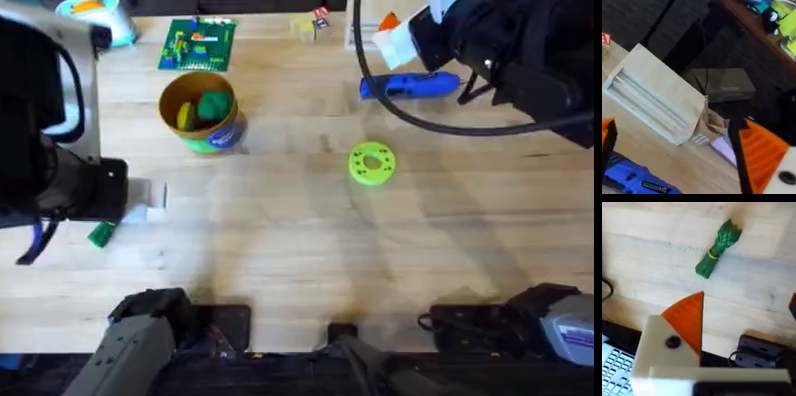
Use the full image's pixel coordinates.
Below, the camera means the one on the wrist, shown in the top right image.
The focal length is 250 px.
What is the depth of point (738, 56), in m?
2.60
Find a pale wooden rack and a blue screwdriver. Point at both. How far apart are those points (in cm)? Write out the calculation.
Pale wooden rack: pixel (656, 101), depth ≈ 47.5 cm
Blue screwdriver: pixel (639, 184), depth ≈ 37.3 cm
Offset across the image ≈ 12.8 cm
Depth offset = 47.5 - 37.3 = 10.2 cm
Total distance = √(offset across the image² + depth offset²) = √(12.8² + 10.2²) = 16.4 cm
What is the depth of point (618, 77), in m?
0.45
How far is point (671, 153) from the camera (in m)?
0.49
